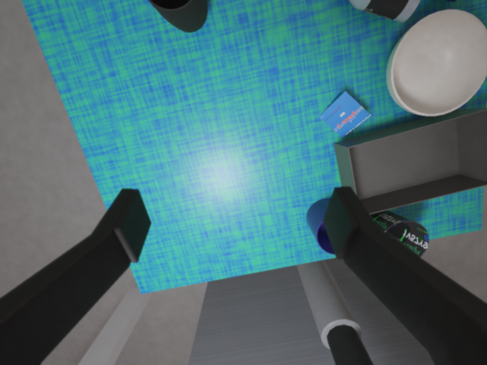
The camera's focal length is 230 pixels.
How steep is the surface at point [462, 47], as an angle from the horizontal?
58°
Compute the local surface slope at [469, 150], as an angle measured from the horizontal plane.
90°
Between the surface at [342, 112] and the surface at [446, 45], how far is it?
18.3 centimetres
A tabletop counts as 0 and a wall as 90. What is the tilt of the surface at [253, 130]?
0°
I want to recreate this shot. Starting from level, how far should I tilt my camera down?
75°
